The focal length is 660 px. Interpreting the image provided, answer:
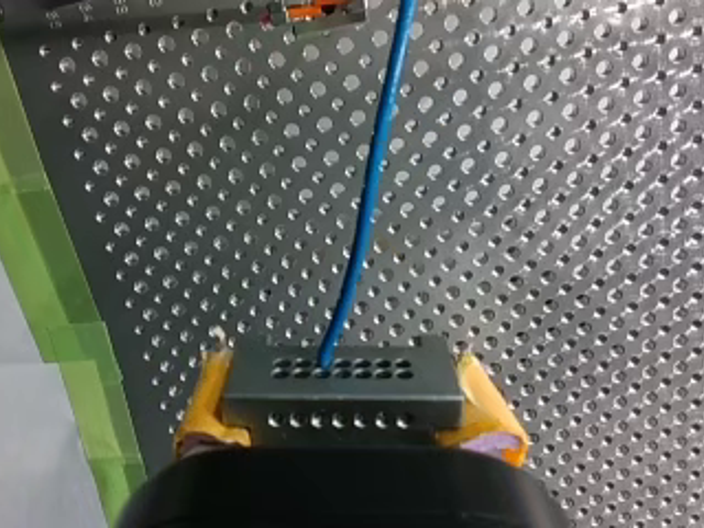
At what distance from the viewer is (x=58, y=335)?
1.462 ft

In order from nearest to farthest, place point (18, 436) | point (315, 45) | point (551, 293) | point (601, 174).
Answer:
1. point (315, 45)
2. point (601, 174)
3. point (551, 293)
4. point (18, 436)

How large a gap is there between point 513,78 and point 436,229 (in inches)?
3.87

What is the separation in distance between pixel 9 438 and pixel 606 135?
458 millimetres

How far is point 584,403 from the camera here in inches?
18.07

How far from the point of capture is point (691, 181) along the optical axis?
0.404 metres

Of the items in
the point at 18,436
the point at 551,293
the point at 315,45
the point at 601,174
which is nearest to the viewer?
the point at 315,45

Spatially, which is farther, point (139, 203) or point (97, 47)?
point (139, 203)

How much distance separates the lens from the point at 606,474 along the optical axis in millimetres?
479

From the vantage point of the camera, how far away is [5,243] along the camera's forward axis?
423 millimetres

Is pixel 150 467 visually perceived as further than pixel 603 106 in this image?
Yes

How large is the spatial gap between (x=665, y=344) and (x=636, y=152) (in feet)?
0.432

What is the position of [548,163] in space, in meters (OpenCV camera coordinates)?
(0.117, -0.059, 0.401)

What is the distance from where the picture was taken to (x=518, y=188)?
15.99 inches

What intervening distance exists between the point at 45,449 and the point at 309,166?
292mm

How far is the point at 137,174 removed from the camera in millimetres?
405

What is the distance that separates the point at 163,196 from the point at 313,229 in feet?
0.312

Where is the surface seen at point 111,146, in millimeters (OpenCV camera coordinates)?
(-147, -72, 403)

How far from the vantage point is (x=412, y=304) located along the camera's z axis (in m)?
0.434

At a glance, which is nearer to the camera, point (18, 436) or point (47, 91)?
point (47, 91)

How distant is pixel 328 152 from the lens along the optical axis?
39.9cm

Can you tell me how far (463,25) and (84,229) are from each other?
0.260m

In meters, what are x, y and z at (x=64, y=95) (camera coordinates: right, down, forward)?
(-0.169, -0.099, 0.390)
